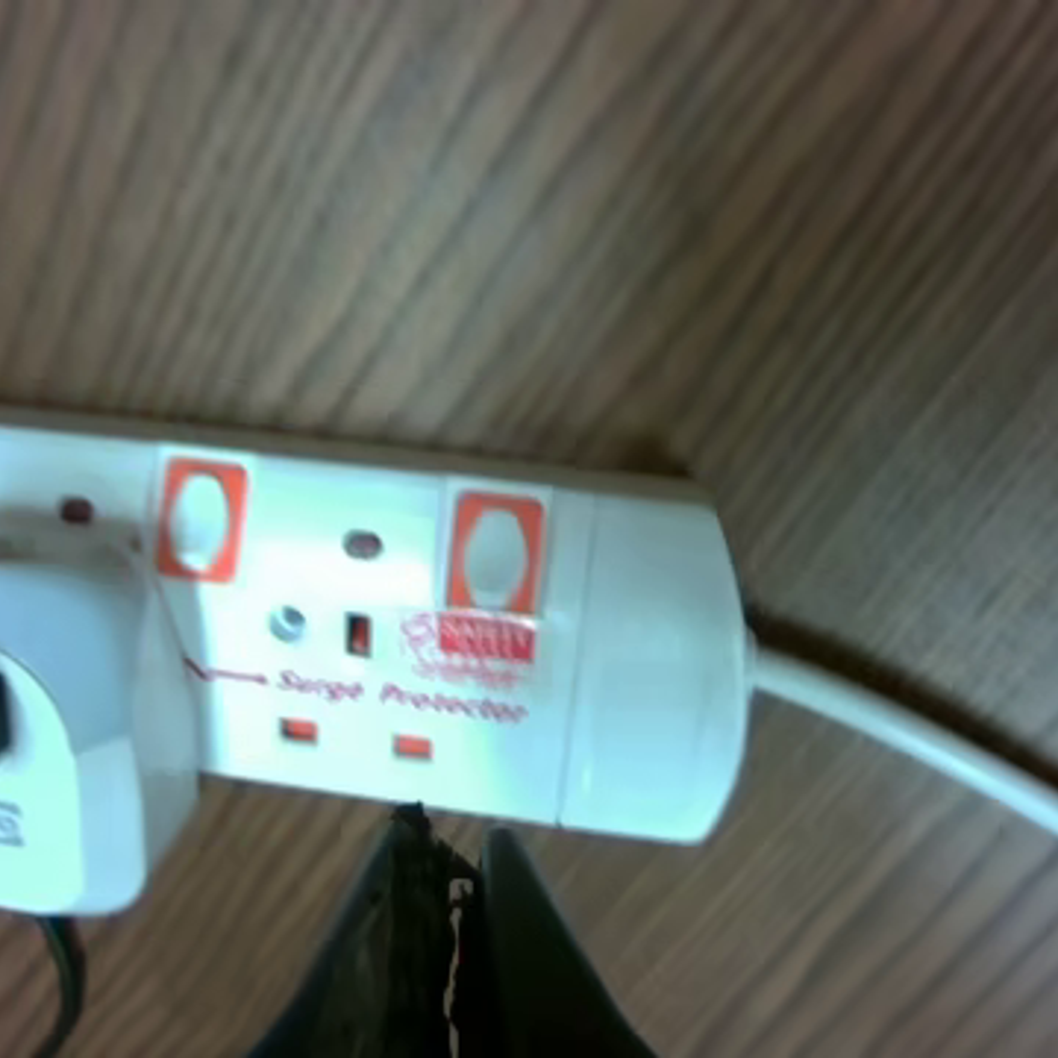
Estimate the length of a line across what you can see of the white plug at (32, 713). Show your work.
Physical span ≈ 6.9 cm
Opposite edges: (32, 521), (32, 912)
Apparent span = 912 - 521 = 391 px
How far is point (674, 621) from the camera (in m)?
0.16
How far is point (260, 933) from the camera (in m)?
0.23
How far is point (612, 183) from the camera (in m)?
0.17
